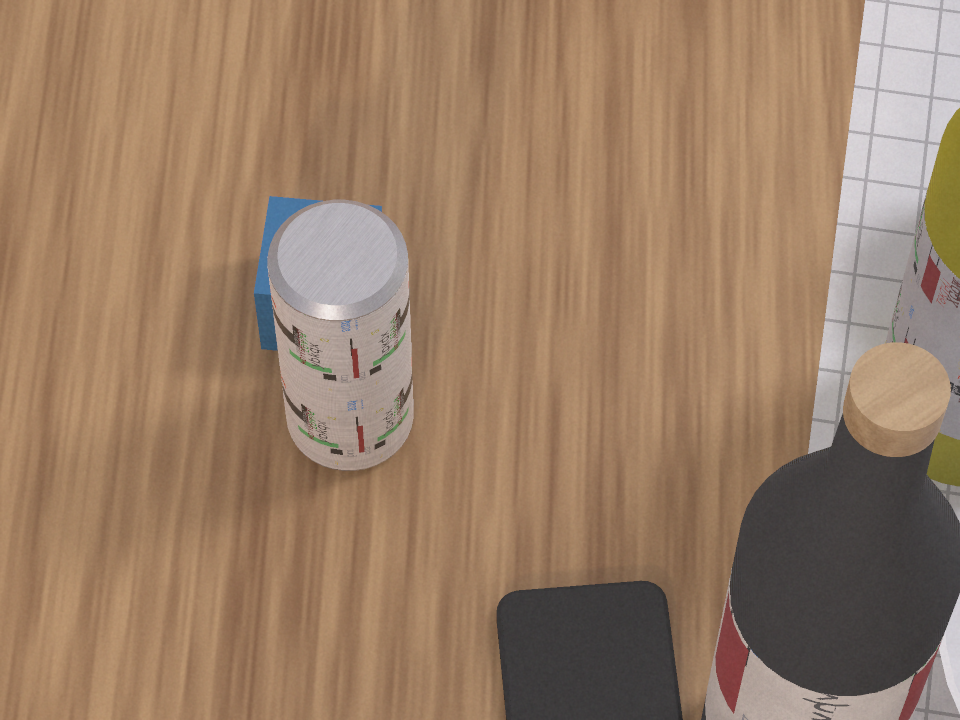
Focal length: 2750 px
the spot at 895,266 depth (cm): 118.8
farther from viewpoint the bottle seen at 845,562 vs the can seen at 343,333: can
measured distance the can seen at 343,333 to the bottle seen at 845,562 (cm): 24.1
